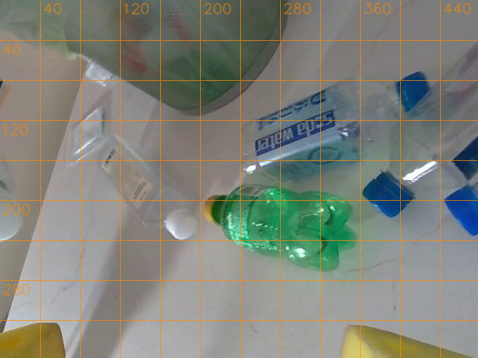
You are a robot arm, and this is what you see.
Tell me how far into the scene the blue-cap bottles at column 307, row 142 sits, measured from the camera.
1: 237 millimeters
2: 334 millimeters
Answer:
2
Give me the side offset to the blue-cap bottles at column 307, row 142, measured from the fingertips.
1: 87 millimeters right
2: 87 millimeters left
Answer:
1
